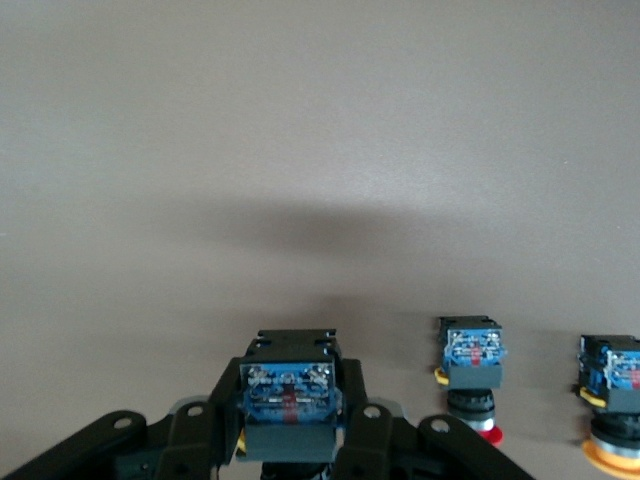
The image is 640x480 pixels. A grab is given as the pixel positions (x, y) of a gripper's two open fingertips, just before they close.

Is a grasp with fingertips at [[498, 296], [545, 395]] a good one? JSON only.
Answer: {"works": false, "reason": "slips"}

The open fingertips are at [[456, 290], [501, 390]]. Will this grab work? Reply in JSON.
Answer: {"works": true}

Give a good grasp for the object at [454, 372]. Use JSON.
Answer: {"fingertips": [[420, 347], [510, 346]]}

